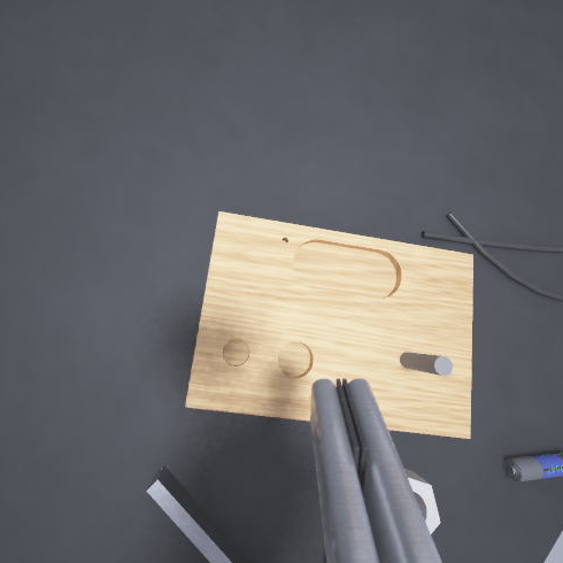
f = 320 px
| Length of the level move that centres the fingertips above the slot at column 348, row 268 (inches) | 3.2 |
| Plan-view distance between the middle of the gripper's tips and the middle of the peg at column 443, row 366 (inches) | 3.2 |
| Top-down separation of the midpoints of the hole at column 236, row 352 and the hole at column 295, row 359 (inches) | 1.6 |
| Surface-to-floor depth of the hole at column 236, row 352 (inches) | 0.2 |
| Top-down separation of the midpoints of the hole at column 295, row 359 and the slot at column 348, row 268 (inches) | 2.9 |
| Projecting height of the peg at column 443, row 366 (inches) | 1.5 |
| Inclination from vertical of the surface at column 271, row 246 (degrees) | 90 |
